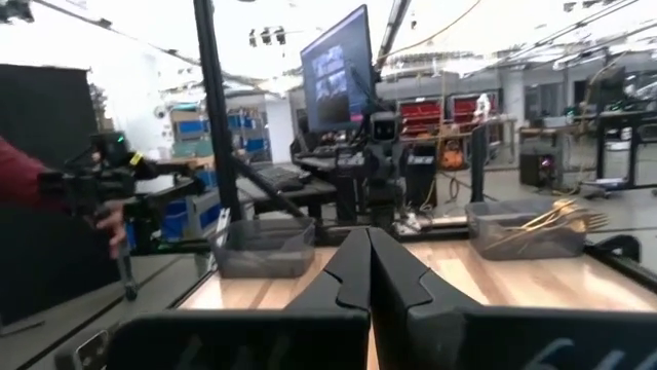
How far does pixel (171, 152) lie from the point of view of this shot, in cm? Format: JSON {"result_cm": 245}
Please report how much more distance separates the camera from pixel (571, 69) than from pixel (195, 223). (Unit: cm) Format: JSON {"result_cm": 252}
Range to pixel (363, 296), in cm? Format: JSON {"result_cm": 6}
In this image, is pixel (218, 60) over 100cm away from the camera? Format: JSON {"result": false}
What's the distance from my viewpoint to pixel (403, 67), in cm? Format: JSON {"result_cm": 502}
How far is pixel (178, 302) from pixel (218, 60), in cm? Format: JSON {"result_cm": 51}
